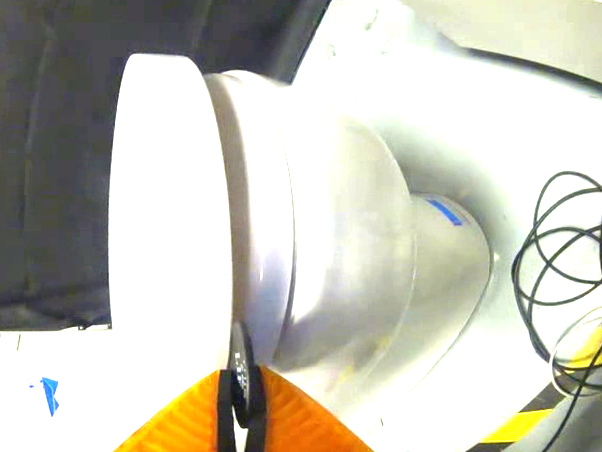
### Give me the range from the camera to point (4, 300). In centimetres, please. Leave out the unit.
97.1

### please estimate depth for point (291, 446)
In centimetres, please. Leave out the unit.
8.2

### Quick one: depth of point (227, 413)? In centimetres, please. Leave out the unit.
9.8

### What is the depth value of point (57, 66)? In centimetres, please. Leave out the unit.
60.6

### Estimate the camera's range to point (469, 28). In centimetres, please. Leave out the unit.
31.8

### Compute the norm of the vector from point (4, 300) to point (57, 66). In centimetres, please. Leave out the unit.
103.3

